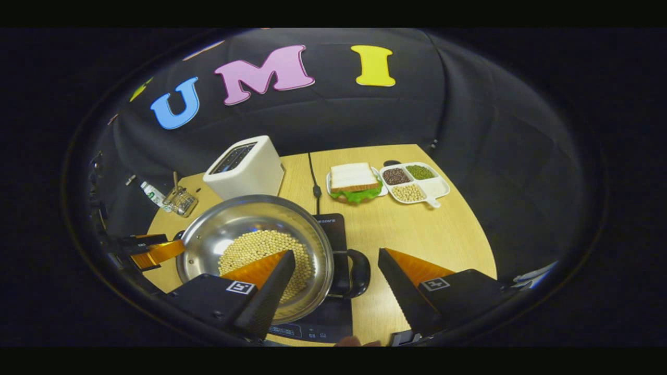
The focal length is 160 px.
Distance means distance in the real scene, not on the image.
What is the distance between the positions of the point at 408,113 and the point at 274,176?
58.0 centimetres

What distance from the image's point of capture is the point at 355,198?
1.014ft

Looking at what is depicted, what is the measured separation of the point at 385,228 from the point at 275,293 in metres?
0.236

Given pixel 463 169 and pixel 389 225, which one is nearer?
pixel 389 225

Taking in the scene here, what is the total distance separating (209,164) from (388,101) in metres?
0.936

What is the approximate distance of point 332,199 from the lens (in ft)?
1.119

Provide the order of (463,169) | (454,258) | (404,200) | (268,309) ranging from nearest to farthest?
(268,309), (454,258), (404,200), (463,169)

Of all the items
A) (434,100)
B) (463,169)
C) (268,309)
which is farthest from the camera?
(463,169)

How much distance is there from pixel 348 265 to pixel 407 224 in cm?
14.7

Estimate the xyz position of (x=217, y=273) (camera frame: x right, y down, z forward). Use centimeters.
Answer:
(-18.6, 13.3, 16.4)

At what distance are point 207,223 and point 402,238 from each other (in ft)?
1.132

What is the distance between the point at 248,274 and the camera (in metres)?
0.088

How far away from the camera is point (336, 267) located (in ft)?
0.681

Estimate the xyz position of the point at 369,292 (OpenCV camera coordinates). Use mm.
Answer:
(54, 158, 191)

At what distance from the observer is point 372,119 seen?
52.6cm

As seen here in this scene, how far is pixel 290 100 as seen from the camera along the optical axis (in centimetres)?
43.5

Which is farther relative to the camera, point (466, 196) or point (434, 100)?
point (466, 196)

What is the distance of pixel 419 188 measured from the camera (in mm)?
322

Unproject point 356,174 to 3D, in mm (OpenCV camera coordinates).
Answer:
(47, -61, 325)

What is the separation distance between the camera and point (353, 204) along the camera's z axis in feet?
1.063

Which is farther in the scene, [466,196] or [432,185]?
[466,196]

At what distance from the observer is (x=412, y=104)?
45.0cm

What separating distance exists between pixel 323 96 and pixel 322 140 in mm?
225
